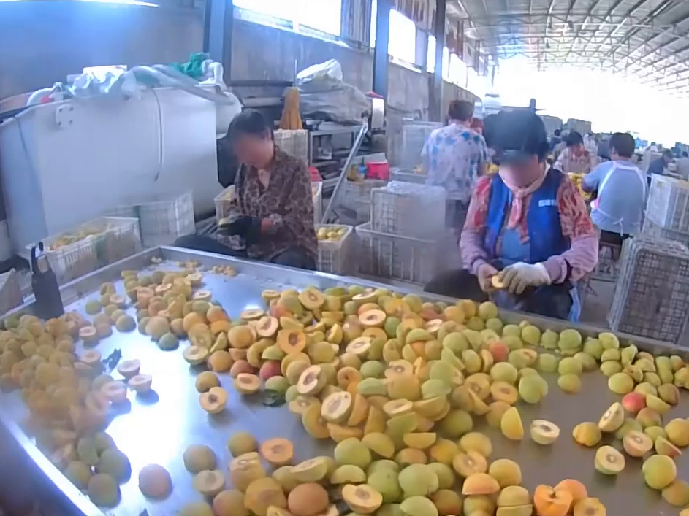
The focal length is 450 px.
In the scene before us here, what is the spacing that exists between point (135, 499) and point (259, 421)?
0.310 metres

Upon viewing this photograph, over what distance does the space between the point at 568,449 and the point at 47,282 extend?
1625 mm

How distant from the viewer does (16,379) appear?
93.5 cm

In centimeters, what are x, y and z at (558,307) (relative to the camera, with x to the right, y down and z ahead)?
(68.4, 14.7, 131.3)

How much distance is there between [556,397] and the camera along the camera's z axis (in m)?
0.927

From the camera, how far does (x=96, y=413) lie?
82.8 cm

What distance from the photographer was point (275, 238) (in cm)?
191.4

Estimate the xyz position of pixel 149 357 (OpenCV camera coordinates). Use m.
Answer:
(-0.547, 0.253, 1.133)

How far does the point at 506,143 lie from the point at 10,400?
1.604 m

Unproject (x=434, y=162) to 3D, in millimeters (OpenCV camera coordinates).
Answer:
(638, -710, 3198)

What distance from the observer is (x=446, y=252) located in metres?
2.722

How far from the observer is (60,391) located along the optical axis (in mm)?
880

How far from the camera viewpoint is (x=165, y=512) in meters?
0.618

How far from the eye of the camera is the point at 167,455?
0.774 meters

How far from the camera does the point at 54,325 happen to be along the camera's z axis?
124.1cm
